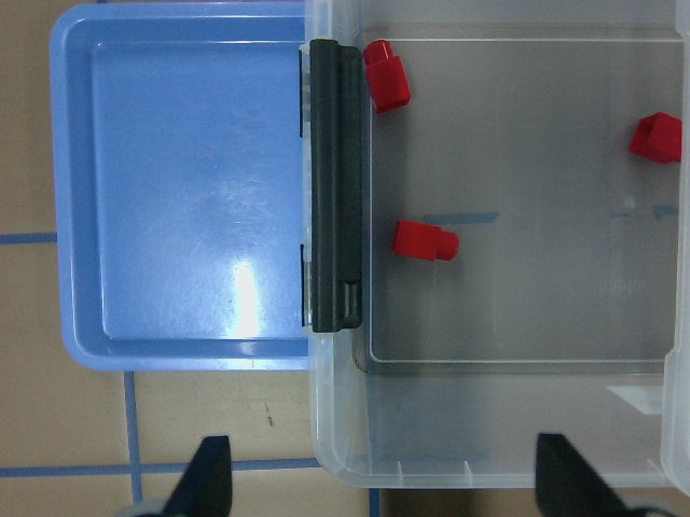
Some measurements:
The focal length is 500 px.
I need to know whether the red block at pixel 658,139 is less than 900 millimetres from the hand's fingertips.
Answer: Yes
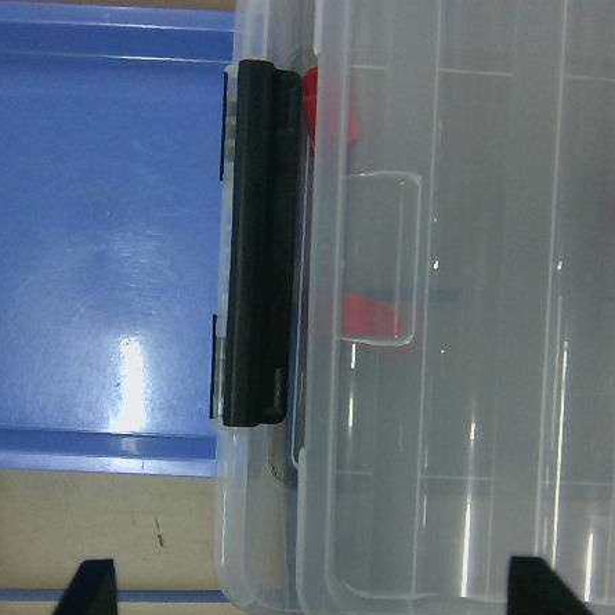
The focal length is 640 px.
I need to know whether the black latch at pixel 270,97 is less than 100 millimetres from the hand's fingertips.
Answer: No
